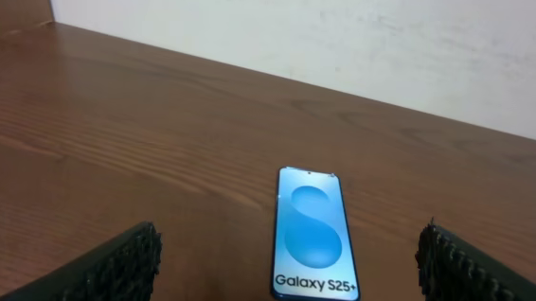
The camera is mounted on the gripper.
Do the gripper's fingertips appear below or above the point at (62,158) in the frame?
below
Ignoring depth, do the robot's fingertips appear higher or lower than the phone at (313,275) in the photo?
higher
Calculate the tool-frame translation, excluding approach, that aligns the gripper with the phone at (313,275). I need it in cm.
right by 1.9 and down by 15.4
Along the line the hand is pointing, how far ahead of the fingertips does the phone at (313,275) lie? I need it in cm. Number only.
11.0
